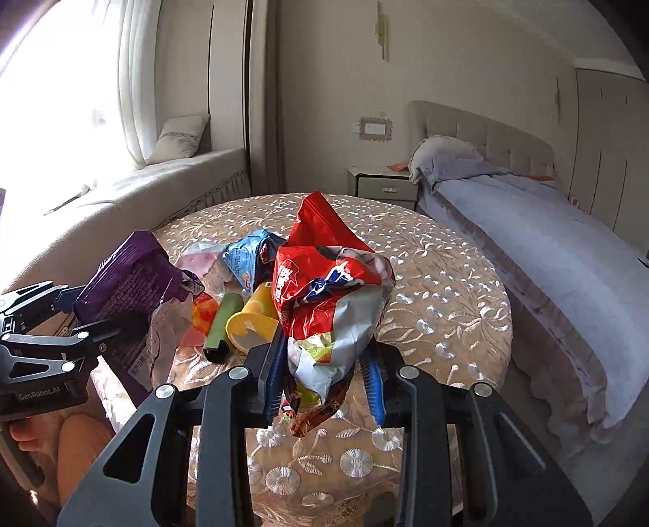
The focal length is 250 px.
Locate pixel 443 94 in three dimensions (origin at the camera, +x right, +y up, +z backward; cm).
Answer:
(102.6, 147.4, -157.8)

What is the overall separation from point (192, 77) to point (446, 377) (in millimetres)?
1995

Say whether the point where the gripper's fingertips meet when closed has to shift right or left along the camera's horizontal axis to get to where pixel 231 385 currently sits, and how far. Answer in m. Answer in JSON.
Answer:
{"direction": "left", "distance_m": 0.029}

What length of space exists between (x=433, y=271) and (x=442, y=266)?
28 millimetres

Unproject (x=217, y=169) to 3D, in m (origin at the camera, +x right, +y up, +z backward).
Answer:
(-0.491, 0.447, -1.022)

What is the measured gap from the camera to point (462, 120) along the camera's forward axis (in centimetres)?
162.9

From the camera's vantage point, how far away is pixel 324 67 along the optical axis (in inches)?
58.30

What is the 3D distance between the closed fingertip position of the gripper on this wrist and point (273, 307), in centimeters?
12.0

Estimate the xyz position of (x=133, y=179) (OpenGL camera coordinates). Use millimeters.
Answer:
(-708, 323, -685)

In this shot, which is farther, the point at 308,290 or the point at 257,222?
the point at 257,222

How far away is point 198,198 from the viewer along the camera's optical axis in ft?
2.747

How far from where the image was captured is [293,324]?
0.294ft

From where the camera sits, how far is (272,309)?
0.233 m

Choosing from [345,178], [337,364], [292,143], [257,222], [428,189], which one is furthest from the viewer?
[345,178]

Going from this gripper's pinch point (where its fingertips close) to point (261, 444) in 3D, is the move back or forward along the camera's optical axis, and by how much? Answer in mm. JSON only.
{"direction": "forward", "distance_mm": 24}

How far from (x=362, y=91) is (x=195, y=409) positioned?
6.973 ft

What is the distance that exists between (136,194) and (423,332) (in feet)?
2.245

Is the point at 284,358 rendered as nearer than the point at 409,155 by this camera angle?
Yes

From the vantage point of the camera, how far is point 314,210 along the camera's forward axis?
0.134 metres

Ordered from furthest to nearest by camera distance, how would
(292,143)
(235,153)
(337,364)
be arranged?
(292,143) → (235,153) → (337,364)

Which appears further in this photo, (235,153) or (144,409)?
(235,153)

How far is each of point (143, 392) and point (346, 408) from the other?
0.158 meters

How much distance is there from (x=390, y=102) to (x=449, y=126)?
1.741 feet

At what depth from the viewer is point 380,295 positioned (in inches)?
3.55

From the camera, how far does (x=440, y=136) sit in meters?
1.592

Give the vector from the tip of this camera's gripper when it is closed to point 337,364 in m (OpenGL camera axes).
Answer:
(0.004, 0.003, 0.048)

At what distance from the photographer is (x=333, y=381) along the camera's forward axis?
8.0cm
